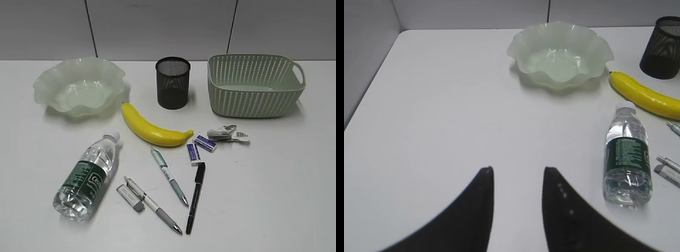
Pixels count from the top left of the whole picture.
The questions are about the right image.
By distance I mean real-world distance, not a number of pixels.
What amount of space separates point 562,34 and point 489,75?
20.4cm

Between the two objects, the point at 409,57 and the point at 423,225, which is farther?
the point at 409,57

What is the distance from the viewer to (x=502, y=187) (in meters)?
0.38

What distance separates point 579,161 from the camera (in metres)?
0.41

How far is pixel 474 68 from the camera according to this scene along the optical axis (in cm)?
58.4

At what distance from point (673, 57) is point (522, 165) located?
37.7 cm

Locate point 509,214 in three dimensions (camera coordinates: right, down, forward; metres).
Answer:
(-0.004, 0.134, 0.354)

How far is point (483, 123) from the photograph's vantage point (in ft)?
1.54

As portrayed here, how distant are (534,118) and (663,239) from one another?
0.26 meters

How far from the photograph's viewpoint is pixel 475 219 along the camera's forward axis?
0.251ft

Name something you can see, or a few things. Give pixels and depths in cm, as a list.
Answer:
- bottle (627, 155): 33.8 cm

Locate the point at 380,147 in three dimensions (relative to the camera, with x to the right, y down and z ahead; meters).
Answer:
(-0.219, 0.052, 0.434)

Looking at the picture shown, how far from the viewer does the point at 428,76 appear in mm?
563

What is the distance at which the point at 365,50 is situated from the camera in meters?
0.54

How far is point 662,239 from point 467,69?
18.23 inches

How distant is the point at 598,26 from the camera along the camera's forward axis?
70.5 centimetres

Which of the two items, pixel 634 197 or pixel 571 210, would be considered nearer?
pixel 571 210
